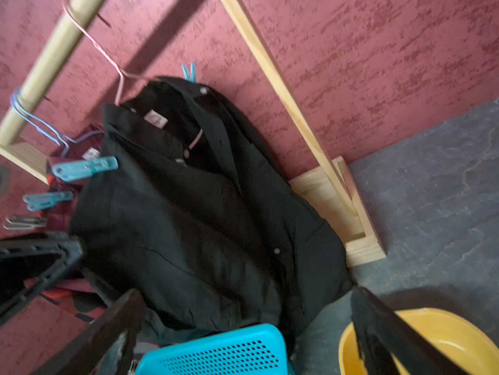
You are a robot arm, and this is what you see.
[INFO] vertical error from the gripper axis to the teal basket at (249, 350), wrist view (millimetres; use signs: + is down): 320
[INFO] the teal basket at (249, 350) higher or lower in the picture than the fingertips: lower
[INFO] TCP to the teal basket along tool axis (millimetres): 144
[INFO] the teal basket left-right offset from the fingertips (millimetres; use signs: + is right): 6
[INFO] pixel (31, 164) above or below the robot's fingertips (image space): above
